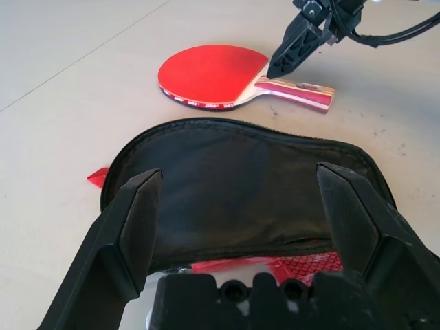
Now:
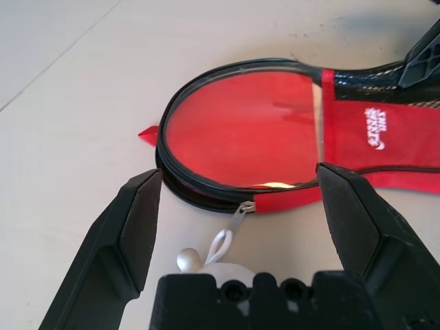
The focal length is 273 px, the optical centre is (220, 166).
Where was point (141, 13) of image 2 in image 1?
[129, 55]
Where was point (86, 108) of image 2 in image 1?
[64, 139]
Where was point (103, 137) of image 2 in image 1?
[79, 170]
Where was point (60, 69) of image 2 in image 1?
[41, 99]
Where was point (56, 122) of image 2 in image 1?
[31, 151]
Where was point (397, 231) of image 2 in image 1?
on the gripper
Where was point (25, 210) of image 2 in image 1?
out of view
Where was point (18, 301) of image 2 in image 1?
out of view
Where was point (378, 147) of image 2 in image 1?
hidden
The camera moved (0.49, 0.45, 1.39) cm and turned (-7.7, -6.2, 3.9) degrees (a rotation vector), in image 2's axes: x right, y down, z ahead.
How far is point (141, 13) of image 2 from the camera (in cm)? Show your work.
Same point in image 1: (129, 55)
Lens distortion: small
With the camera's turn undone = (129, 55) rotated by (7.7, 6.2, -3.9) degrees = (147, 20)
Parallax in y = 20 − 13 = 7 px, too small to triangulate
Estimated depth ≈ 43.6 cm
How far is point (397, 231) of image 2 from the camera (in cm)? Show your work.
Same point in image 1: it moves with the camera, so can't triangulate
Estimated depth ≈ 7.5 cm
